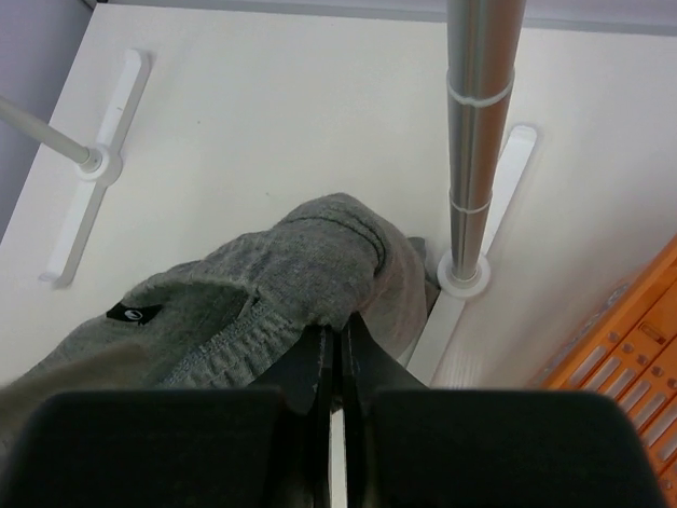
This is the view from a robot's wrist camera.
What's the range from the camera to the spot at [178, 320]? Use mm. 158 mm.
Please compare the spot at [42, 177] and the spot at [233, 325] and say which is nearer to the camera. The spot at [233, 325].
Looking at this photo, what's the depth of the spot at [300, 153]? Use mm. 551 mm.
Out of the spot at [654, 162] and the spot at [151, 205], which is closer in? The spot at [654, 162].
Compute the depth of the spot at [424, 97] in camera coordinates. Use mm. 531 mm.
